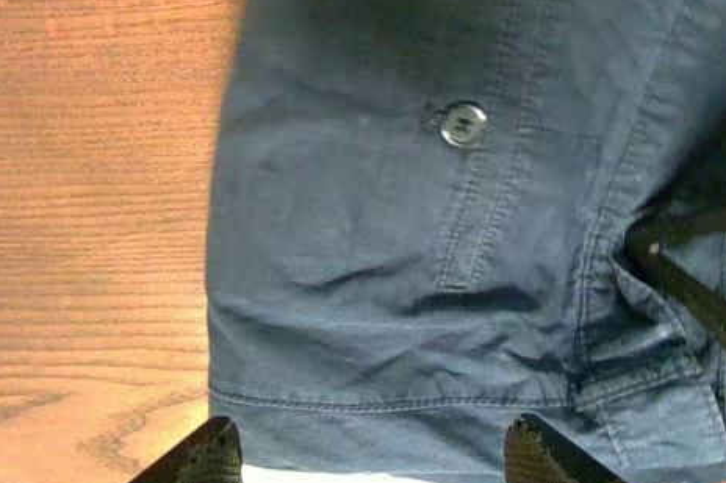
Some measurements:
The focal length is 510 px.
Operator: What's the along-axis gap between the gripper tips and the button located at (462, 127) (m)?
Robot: 0.151m.
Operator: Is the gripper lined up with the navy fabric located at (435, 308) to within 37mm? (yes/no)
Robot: No.
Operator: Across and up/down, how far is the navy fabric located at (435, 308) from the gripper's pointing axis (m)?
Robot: 0.029m right / 0.053m down.
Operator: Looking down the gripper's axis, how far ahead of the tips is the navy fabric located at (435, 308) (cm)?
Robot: 13.6cm.
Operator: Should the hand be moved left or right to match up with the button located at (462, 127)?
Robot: Right.
